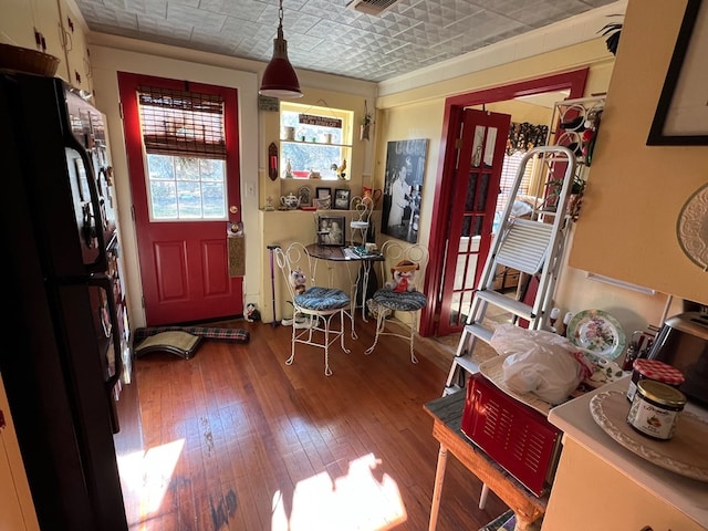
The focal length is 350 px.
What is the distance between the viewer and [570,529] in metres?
0.84

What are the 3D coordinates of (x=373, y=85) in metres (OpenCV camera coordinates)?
(0.19, -1.79, 3.46)

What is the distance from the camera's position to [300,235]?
3365 millimetres

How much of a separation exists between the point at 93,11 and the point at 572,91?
2.86 m

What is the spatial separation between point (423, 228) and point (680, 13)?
8.38 feet

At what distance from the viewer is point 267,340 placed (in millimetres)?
3139

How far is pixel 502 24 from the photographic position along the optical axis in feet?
6.51

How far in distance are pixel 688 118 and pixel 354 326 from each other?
3035 mm

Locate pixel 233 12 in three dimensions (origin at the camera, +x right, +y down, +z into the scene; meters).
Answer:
(-0.70, -1.47, 2.02)

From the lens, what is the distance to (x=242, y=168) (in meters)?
3.12

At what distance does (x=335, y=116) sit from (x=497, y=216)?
7.84 ft

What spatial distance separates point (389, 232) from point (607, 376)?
2659 millimetres

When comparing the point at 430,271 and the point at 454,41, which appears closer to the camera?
the point at 454,41

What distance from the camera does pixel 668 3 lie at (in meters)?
0.68

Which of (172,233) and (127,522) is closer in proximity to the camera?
(127,522)

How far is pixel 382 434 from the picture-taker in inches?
82.4

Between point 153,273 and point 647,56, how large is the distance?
3.34 m

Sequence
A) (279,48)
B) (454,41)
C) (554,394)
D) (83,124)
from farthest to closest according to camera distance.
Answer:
1. (454,41)
2. (279,48)
3. (83,124)
4. (554,394)

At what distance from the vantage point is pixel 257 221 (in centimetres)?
329

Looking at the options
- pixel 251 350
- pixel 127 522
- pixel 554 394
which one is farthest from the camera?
pixel 251 350

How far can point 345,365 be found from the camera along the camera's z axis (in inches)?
111

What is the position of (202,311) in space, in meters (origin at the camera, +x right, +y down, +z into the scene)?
(-1.44, 0.44, 3.31)

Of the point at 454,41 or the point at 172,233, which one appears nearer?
the point at 454,41
